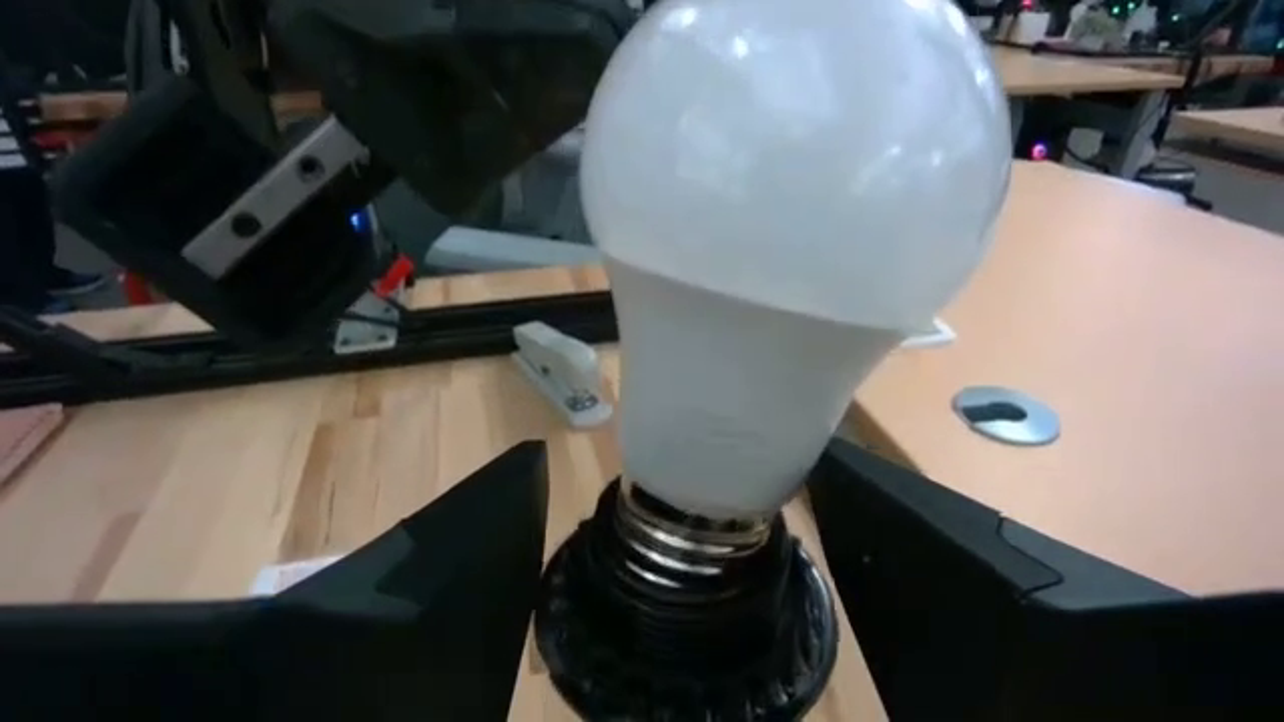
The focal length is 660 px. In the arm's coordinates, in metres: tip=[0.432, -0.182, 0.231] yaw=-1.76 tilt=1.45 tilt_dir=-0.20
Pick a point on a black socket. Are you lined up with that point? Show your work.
Black socket: pixel (681, 614)
Where the gripper would land, going straight down: below the image
Offset right in the image ≈ -0.004 m
Offset up in the image ≈ -0.023 m (measured in the arm's xy plane; from this camera angle, the point appears above the landing spot)
Image right, in the arm's axes = (cos(yaw), sin(yaw)) = (cos(-1.76), sin(-1.76)) = (-0.188, -0.982)
Image up, in the arm's axes = (-sin(yaw), cos(yaw)) = (0.982, -0.188)
Move = offset right × image right + offset up × image up = -0.004 × (-0.188, -0.982) + (-0.023) × (0.982, -0.188) = (-0.022, 0.008) m
New position = tip + move = (0.432, -0.182) + (-0.022, 0.008) = (0.410, -0.174) m
Distance to move = √((-0.022)² + 0.008²) = 0.023 m
Lined up (within 0.02 m)? 0.023 ≥ 0.02, so no
